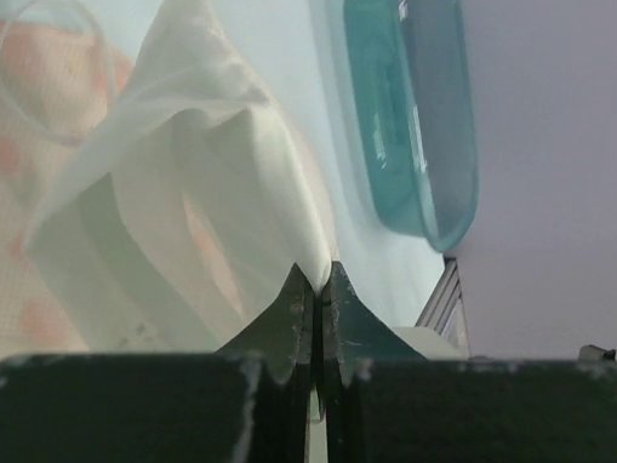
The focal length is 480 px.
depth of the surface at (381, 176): 56.8 cm
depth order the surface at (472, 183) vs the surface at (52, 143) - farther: The surface at (472, 183)
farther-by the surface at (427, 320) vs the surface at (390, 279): 10.9 cm
